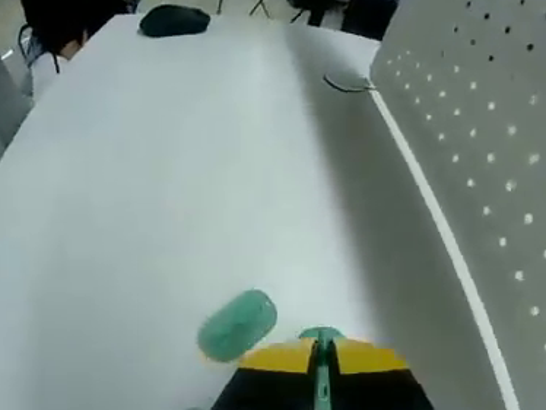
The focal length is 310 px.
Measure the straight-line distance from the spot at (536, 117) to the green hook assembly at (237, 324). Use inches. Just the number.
8.1
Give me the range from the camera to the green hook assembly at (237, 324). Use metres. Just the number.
0.151
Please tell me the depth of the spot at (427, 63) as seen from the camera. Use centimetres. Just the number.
22.9
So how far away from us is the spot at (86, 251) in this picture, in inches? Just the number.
6.5
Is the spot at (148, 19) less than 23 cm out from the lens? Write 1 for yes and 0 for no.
0
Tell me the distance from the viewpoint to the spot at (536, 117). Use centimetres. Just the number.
12.6
